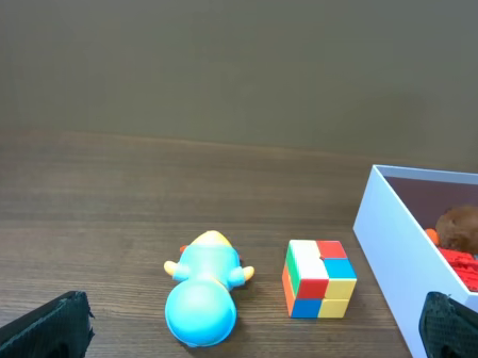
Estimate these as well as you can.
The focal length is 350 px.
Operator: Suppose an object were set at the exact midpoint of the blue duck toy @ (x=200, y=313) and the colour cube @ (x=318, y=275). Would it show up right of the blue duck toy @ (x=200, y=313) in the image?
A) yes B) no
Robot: A
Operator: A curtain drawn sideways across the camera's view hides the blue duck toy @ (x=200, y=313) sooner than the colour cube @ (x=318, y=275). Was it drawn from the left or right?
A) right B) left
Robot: B
